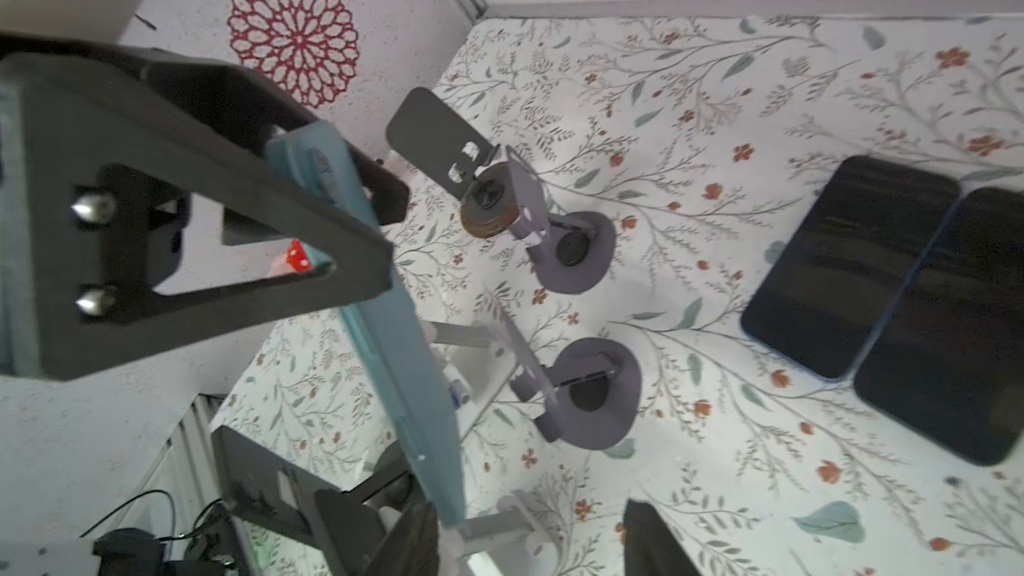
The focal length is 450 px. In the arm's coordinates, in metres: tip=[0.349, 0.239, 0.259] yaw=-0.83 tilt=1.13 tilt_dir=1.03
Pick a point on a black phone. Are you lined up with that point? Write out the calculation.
Black phone: pixel (996, 307)
Spot straight below the gripper: (737, 562)
Gap right in the picture ≈ 0.166 m
Gap up in the picture ≈ 0.109 m
Picture right, in the arm's axes = (cos(yaw), sin(yaw)) = (cos(-0.83), sin(-0.83)) = (0.675, -0.738)
Picture up, in the arm's axes = (-sin(yaw), cos(yaw)) = (0.738, 0.675)
Move = gap right × picture right + gap up × picture up = 0.166 × (0.675, -0.738) + 0.109 × (0.738, 0.675) = (0.192, -0.049) m
Target = tip + move = (0.349, 0.239) + (0.192, -0.049) = (0.541, 0.190) m
Length of the move = √(0.192² + (-0.049)²) = 0.198 m
Lined up (within 0.02 m)? 0.198 ≥ 0.02, so no
